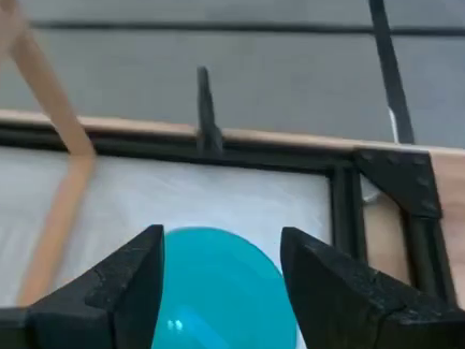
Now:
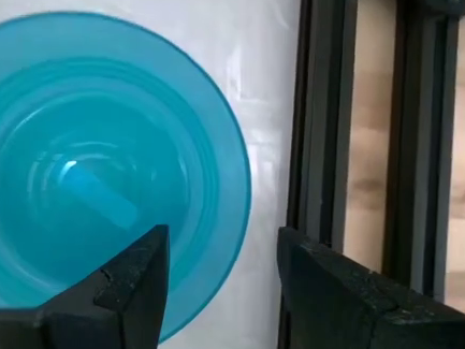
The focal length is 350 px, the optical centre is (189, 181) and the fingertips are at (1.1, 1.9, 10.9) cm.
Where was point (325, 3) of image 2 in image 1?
[342, 214]
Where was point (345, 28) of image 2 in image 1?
[357, 228]
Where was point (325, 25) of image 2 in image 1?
[343, 226]
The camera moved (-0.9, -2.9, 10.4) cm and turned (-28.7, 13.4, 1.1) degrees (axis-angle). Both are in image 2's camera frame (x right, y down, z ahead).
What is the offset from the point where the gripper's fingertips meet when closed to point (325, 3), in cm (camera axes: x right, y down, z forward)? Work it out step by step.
Same point in image 1: (342, 214)
Lens distortion: small
Without the rotation = (342, 214) rotated by (28.7, -13.4, -1.1) degrees = (258, 31)
Disparity in x = 258 - 325 = -67 px
Pixels from centre = 258 - 189 = 69 px
Depth = (focal length * move right - pixels from centre * move ahead) / disparity = (350 * (-0.9) - 69 * 10.4) / (-67) = (-315 - 717.6) / (-67) = -1032.6 / (-67) = 15.4 cm
Right of the camera = (x - centre x) * depth / focal length = (325 - 189) * 15.4 / 350 = 6.0 cm
Down from the camera = (y - centre y) * depth / focal length = (3 - 181) * 15.4 / 350 = -7.8 cm
Offset = (right, down, depth) - fingertips = (6.0, -7.8, 15.4) - (1.1, 1.9, 10.9) = (4.9, -9.7, 4.5) cm
Would closing now pinch that exact spot? no
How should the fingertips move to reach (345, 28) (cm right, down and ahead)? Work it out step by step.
Same point in image 1: (357, 228)
Lens distortion: small
Without the rotation = (357, 228) rotated by (28.7, -13.4, -1.1) degrees = (270, 46)
Disparity in x = 270 - 345 = -75 px
Pixels from centre = 270 - 189 = 81 px
Depth = (focal length * move right - pixels from centre * move ahead) / disparity = (350 * (-0.9) - 81 * 10.4) / (-75) = (-315 - 842.4) / (-75) = -1157.4 / (-75) = 15.4 cm
Right of the camera = (x - centre x) * depth / focal length = (345 - 189) * 15.4 / 350 = 6.9 cm
Down from the camera = (y - centre y) * depth / focal length = (28 - 181) * 15.4 / 350 = -6.7 cm
Offset = (right, down, depth) - fingertips = (6.9, -6.7, 15.4) - (1.1, 1.9, 10.9) = (5.8, -8.6, 4.5) cm
Would closing now pinch that exact spot? no
